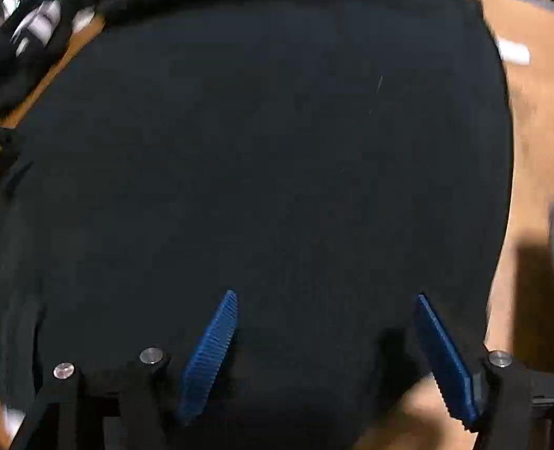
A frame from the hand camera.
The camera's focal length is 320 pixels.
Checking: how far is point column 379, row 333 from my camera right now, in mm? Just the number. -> 146
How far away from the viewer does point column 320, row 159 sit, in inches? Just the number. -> 7.8
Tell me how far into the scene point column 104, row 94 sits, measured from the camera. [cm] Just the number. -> 28.4
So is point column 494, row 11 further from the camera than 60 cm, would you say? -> No.
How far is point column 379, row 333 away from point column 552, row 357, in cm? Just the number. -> 11.1
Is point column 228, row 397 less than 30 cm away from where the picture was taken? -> Yes.
